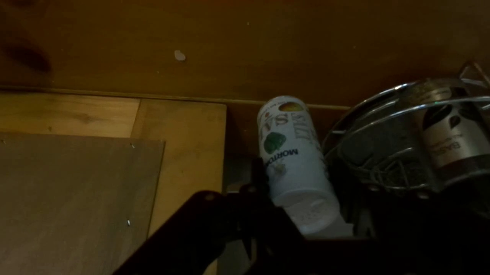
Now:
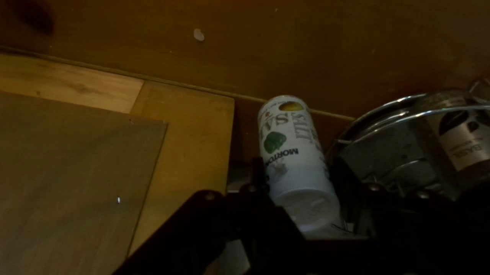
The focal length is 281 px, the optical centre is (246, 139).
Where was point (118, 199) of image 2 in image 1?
[128, 221]
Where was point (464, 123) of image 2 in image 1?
[447, 118]
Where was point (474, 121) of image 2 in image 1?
[457, 115]
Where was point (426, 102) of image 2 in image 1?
[413, 92]
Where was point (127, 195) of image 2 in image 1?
[136, 216]
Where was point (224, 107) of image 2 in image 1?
[216, 115]
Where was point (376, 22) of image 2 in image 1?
[352, 21]
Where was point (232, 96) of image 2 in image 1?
[223, 101]
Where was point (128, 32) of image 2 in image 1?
[115, 61]
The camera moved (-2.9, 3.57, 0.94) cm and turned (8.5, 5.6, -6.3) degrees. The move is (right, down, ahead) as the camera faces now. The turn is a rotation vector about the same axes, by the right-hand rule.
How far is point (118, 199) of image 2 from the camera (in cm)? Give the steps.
Match in image 1: (128, 221)
Lens distortion: small
Without the rotation = (128, 221) rotated by (-8.5, -5.6, 6.3) degrees = (75, 257)
Shift in y = 257 − 199 = 58 px
Pixels from centre = 257 − 139 = 118 px
Depth = (focal length × move down − pixels from centre × move ahead) ÷ shift = (281 × 3.57 − 118 × 0.94) ÷ 58 = (1003.17 − 110.92) ÷ 58 = 892.25 ÷ 58 = 15.4 cm
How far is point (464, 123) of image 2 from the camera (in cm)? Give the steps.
Match in image 1: (447, 118)
Lens distortion: small
Without the rotation = (447, 118) rotated by (-8.5, -5.6, 6.3) degrees = (408, 179)
Shift in x = 408 − 464 = -56 px
Pixels from centre = 408 − 246 = 162 px
Depth = (focal length × move right − pixels from centre × move ahead) ÷ shift = (281 × (-2.9) − 162 × 0.94) ÷ (-56) = (-814.9 − 152.28) ÷ (-56) = -967.18 ÷ (-56) = 17.3 cm
